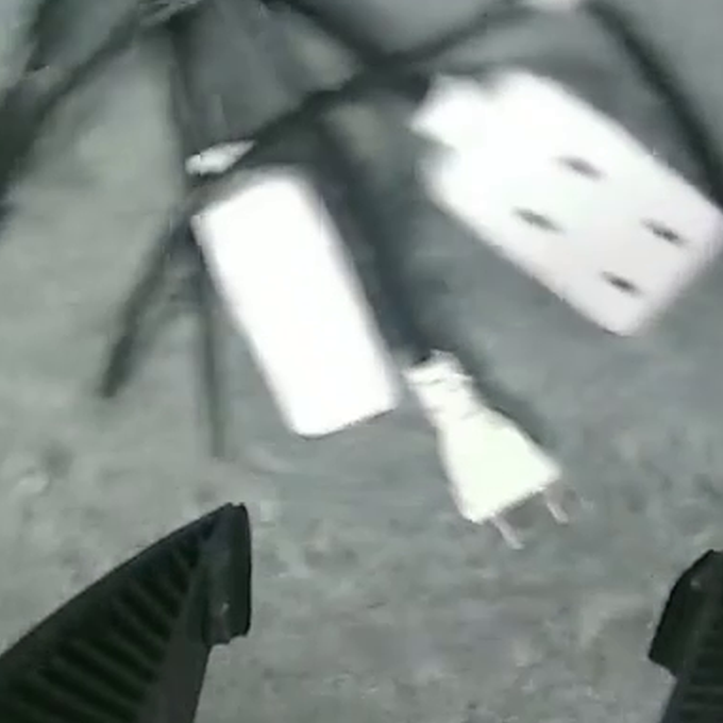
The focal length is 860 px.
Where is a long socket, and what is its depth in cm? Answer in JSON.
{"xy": [291, 304], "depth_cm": 19.0}
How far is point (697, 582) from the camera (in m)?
0.108
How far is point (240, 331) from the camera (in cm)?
19.8
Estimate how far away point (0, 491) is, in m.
0.220
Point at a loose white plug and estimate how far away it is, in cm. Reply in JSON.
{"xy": [489, 463], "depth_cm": 21.0}
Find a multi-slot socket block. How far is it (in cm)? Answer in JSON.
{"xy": [574, 199], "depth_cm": 18.3}
